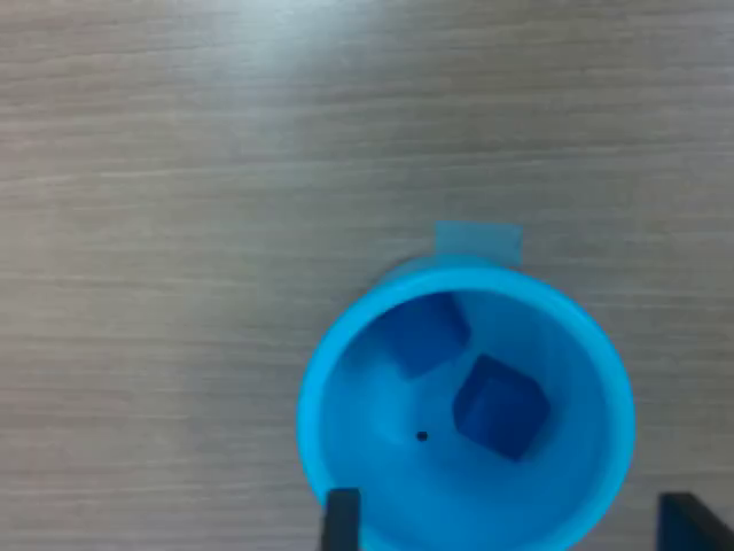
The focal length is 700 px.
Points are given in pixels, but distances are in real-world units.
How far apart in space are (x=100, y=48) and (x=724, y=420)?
0.920 feet

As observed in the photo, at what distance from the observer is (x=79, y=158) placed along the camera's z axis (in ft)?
0.895

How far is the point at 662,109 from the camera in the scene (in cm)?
25.8

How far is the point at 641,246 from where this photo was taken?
26.9 centimetres

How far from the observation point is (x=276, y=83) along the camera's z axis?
0.263 meters

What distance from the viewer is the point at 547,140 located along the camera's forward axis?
26.3cm

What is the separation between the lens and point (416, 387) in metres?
0.277

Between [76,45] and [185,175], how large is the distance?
0.061 metres

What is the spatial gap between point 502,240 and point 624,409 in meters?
0.089

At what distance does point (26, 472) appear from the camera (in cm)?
30.2

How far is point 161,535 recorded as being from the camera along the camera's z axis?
30.6 centimetres

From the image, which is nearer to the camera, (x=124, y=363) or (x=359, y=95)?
(x=359, y=95)

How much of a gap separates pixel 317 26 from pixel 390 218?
7.5 centimetres

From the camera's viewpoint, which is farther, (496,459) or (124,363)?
(124,363)

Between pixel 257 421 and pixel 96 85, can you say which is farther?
pixel 257 421

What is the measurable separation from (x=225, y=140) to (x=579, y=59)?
0.441 feet

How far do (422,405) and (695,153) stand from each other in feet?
0.457

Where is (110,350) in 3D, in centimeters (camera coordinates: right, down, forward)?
(-10.4, 3.0, 28.9)

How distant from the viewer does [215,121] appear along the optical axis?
267mm

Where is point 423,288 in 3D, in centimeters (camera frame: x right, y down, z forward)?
(1.6, 0.3, 19.8)

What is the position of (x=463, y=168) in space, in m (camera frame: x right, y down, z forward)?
(0.037, -0.042, 0.266)
